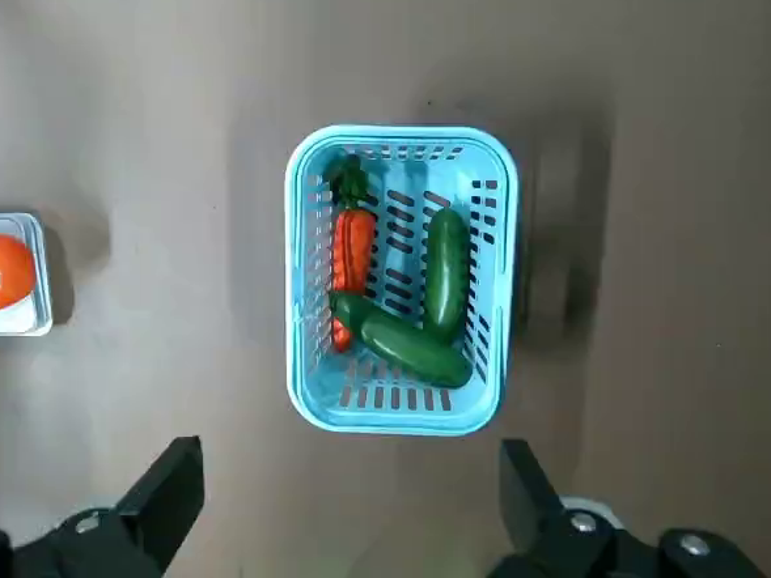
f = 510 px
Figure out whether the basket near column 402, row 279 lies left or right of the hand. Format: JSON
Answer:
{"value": "right"}
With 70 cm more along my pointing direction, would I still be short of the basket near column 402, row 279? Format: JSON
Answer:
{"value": false}
